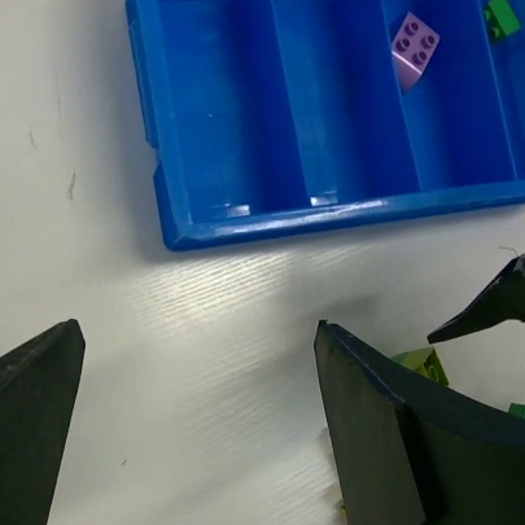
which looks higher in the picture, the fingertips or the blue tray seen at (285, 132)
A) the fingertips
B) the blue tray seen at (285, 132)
B
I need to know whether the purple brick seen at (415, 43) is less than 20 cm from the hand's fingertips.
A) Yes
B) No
B
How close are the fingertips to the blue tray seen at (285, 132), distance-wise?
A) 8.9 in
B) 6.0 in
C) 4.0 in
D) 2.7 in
A
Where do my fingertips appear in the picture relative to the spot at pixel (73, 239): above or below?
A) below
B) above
A
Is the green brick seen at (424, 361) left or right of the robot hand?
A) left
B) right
B
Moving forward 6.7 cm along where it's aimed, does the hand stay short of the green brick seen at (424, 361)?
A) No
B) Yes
B
